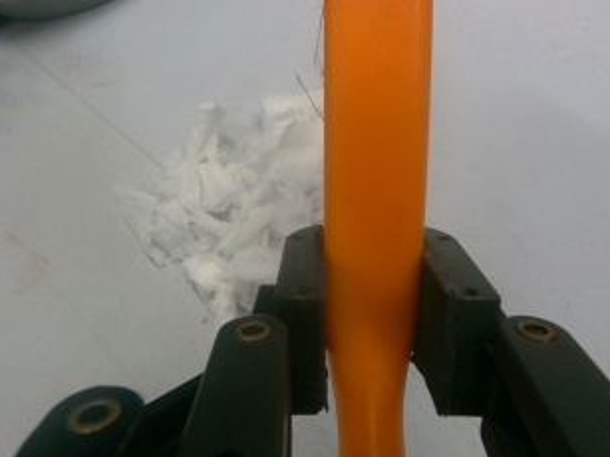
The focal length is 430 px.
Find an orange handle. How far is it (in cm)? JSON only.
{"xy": [378, 54], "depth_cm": 8.2}
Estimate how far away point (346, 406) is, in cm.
9.6
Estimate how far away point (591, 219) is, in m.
0.215
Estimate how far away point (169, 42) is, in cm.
32.1
